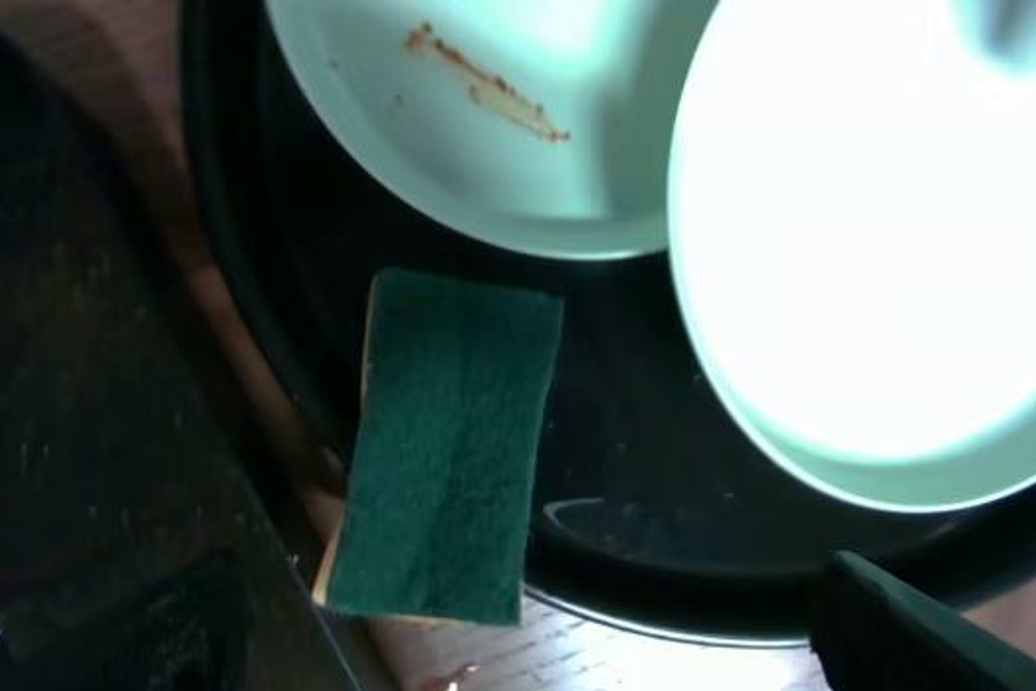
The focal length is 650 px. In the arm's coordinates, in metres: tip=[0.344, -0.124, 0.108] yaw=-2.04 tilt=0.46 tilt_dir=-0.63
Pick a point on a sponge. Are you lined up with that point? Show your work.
Sponge: at (428, 547)
Going straight down, the gripper lands at: (505, 487)
Gap right in the image ≈ -0.019 m
Gap up in the image ≈ -0.014 m
Image right, in the arm's axes = (cos(yaw), sin(yaw)) = (cos(-2.04), sin(-2.04)) = (-0.452, -0.892)
Image up, in the arm's axes = (-sin(yaw), cos(yaw)) = (0.892, -0.452)
Move = gap right × image right + gap up × image up = -0.019 × (-0.452, -0.892) + (-0.014) × (0.892, -0.452) = (-0.004, 0.023) m
Goal = tip + move = (0.344, -0.124) + (-0.004, 0.023) = (0.340, -0.101) m
Length of the move = √((-0.004)² + 0.023²) = 0.023 m
Lined up (within 0.02 m)? 0.023 ≥ 0.02, so no
